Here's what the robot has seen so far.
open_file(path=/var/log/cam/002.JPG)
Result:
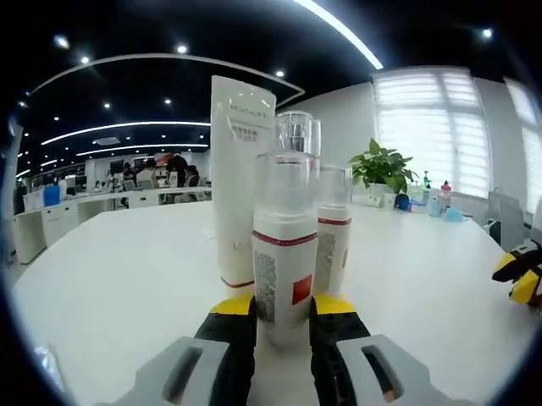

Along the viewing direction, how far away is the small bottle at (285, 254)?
81 mm
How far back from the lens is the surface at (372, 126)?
1966 mm
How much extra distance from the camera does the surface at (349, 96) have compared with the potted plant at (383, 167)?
1328 mm
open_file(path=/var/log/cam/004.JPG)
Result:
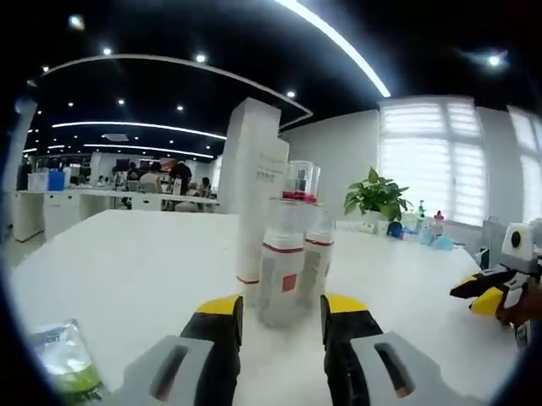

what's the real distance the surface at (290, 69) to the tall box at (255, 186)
2535 mm
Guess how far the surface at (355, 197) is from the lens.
1007 mm
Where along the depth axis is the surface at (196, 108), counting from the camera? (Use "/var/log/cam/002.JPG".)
3069 mm
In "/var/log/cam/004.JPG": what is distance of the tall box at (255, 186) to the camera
162 mm
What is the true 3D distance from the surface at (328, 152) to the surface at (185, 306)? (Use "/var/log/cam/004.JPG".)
2935 mm
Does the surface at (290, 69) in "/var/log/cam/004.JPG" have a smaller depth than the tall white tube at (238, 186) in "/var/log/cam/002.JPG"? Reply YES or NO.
NO
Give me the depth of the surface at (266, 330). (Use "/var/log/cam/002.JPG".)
94 mm
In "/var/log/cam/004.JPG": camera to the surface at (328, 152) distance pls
2721 mm
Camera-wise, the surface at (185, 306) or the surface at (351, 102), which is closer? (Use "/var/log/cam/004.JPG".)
The surface at (185, 306)
